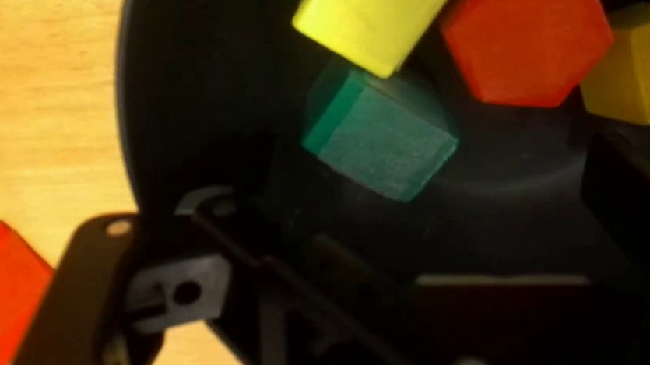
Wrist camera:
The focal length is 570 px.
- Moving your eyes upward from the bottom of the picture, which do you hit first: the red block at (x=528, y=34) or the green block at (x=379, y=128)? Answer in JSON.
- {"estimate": "the green block"}
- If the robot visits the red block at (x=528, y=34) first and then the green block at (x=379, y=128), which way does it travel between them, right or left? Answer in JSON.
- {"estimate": "left"}
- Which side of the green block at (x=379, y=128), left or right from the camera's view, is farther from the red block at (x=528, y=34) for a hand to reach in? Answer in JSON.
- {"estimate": "left"}
